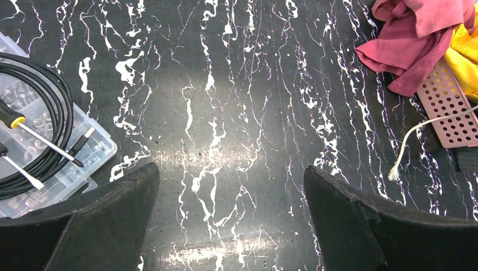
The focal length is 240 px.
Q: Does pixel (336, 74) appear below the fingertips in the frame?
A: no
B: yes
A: A
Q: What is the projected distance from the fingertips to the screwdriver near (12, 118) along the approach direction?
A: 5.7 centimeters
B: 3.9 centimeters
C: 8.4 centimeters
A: C
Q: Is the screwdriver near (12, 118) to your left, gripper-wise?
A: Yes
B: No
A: A
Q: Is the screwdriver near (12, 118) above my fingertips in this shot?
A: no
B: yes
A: B
